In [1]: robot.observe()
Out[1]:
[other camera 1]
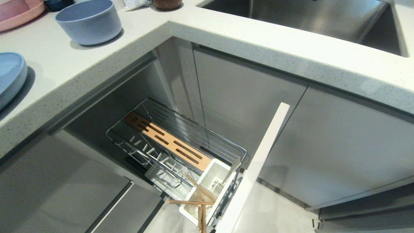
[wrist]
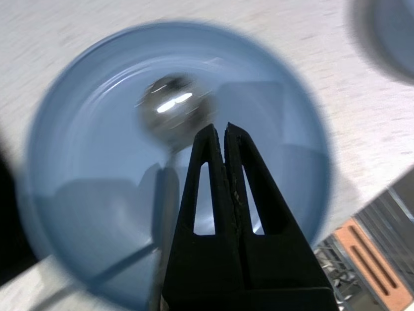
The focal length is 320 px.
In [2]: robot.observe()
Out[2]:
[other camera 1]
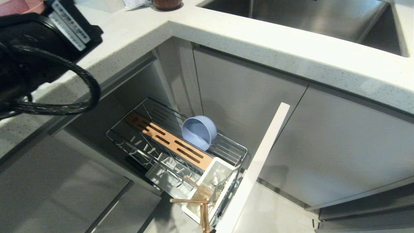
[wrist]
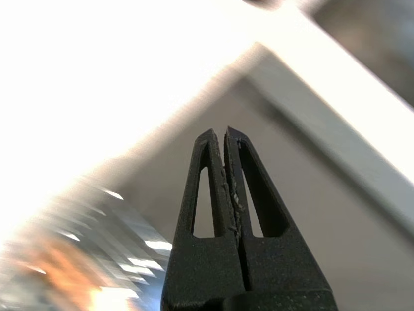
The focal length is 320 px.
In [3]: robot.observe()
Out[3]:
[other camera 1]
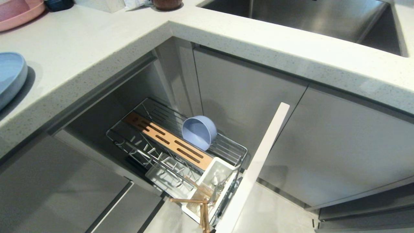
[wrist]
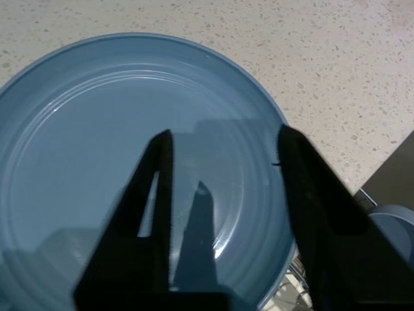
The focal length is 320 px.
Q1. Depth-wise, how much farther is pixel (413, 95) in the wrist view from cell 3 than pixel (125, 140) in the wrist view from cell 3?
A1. approx. 4 centimeters

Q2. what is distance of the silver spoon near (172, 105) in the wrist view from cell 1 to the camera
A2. approx. 24 centimeters

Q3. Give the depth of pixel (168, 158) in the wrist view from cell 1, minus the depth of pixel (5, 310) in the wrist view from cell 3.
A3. 6 centimeters

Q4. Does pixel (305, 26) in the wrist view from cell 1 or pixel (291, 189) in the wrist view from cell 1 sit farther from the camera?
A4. pixel (305, 26) in the wrist view from cell 1

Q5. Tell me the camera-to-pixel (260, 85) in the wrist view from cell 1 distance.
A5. approx. 24 centimeters

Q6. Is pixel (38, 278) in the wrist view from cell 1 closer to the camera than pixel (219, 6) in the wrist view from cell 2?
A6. yes

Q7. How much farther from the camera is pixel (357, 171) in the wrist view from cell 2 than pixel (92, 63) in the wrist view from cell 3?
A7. 10 centimeters

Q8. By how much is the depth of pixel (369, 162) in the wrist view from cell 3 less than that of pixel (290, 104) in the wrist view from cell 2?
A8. 9 centimeters

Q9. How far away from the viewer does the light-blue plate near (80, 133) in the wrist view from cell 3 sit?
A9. approx. 21 centimeters

